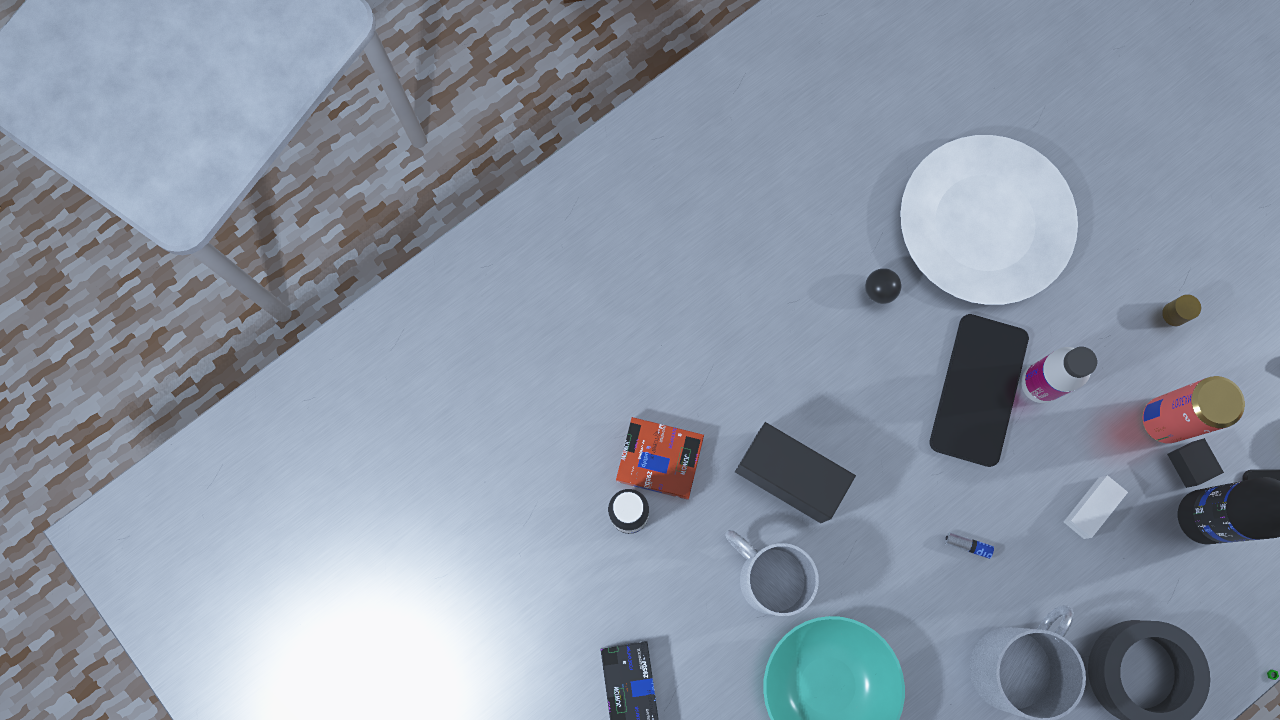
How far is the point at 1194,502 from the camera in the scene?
131.8 cm

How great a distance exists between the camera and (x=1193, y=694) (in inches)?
50.05

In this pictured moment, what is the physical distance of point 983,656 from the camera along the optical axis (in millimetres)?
1279

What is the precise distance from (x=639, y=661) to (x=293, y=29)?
1.00 m

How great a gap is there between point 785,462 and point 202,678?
662 mm

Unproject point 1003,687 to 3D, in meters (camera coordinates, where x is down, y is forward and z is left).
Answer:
(0.347, 1.316, -0.386)

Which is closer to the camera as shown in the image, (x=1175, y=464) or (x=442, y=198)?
(x=1175, y=464)

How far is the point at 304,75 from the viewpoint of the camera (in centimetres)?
169.5

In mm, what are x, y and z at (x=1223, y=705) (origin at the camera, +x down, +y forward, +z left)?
(367, 1316, -619)

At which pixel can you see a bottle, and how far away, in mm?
[628,511], 1247 mm

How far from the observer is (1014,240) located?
1408mm

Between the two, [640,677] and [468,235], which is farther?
[468,235]

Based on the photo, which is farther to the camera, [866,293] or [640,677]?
[866,293]

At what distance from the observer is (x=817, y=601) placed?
133.7 cm

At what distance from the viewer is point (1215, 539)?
1.30 metres

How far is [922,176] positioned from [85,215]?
147.1 centimetres

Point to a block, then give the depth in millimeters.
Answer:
(1095, 507), 1330 millimeters

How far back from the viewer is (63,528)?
53.30 inches

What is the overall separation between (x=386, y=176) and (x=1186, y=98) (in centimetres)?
128.7
